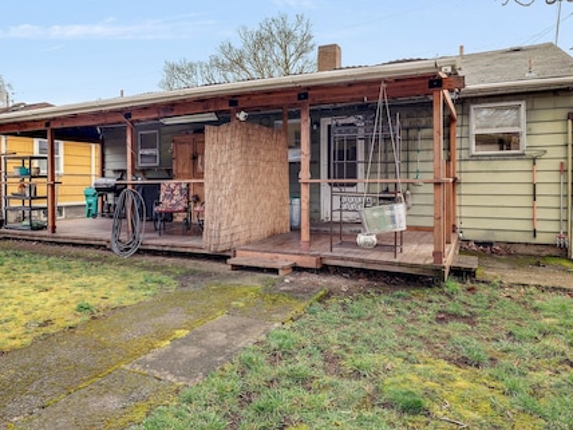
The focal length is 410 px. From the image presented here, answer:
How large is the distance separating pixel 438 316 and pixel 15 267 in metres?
5.34

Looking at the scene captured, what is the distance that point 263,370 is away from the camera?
2.48m

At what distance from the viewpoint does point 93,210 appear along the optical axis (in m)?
11.5

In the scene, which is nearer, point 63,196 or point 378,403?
point 378,403

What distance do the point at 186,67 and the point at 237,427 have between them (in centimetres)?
2088

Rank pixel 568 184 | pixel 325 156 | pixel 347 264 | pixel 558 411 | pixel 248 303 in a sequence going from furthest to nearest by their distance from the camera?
1. pixel 325 156
2. pixel 568 184
3. pixel 347 264
4. pixel 248 303
5. pixel 558 411

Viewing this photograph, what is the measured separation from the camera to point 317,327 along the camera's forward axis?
10.9 feet

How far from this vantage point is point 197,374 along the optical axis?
7.99 ft

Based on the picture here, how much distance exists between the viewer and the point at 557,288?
4622 mm

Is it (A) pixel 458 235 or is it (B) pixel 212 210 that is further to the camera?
(A) pixel 458 235

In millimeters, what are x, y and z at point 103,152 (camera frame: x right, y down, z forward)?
(-4601, -1597, 10045)

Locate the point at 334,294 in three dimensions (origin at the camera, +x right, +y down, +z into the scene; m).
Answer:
(0.50, 0.82, 4.33)

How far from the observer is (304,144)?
16.9 ft

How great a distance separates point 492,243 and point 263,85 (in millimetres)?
4707

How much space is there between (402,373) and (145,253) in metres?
4.89

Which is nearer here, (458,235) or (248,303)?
(248,303)

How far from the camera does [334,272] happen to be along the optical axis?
511 centimetres

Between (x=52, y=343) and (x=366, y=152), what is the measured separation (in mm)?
5785

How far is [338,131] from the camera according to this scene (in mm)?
7422

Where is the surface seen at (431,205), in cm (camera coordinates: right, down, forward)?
(251, -18, 705)

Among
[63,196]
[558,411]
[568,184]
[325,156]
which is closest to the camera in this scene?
[558,411]

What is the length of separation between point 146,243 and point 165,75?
1714 centimetres

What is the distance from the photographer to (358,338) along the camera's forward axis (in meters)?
3.11
